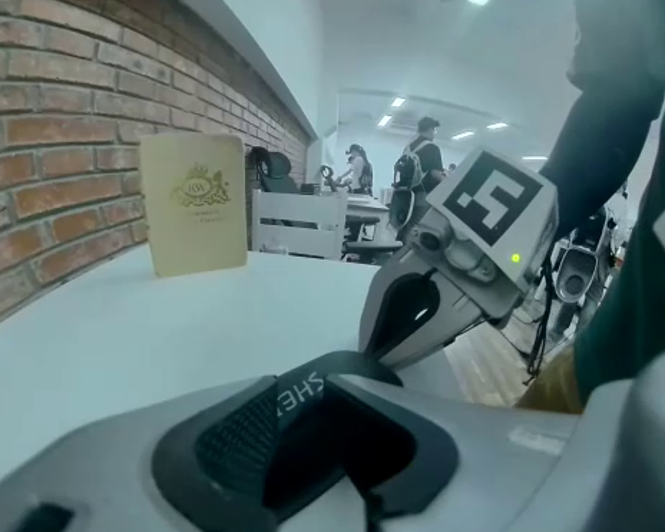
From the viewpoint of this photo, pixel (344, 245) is 93.7 centimeters away.
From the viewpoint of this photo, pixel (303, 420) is 10.2 centimeters away.
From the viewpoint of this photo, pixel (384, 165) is 424.3 centimeters away.
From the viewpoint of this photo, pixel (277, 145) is 138.5 centimeters away.
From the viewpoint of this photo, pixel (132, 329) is 18.0 centimeters away.
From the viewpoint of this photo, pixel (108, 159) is 27.4 centimeters away.
